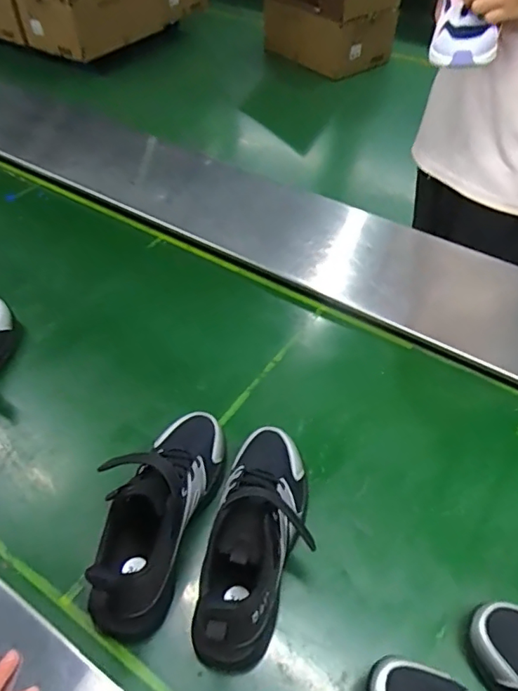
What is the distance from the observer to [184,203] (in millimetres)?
955

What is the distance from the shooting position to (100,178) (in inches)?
45.33

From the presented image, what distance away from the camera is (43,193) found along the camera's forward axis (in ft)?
3.21

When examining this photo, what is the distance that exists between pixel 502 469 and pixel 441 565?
5.86 inches

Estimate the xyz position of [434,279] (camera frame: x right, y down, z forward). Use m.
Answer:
(0.289, -0.108, 0.838)

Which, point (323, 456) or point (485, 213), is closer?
point (323, 456)

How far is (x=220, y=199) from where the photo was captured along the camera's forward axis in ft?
3.12

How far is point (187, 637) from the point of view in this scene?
509mm

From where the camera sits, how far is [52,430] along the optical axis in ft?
2.25

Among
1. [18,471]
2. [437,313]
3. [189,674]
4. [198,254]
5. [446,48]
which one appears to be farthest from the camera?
[198,254]

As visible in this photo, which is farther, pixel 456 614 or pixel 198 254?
pixel 198 254

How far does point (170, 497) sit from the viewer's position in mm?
506

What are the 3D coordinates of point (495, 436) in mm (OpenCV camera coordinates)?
(303, 116, 653)

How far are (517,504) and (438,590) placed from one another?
144 mm

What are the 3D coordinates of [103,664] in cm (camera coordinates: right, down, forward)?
(-14.6, 29.9, 47.8)

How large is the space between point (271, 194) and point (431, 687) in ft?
2.54

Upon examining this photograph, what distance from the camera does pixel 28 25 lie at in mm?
2187

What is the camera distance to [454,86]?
84.5cm

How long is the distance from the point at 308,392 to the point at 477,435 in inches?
8.83

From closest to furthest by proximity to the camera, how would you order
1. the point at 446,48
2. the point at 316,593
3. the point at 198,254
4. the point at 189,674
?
the point at 189,674 → the point at 316,593 → the point at 446,48 → the point at 198,254

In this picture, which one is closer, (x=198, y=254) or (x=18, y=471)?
(x=18, y=471)

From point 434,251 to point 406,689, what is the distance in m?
0.63

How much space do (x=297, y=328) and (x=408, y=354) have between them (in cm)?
16.6
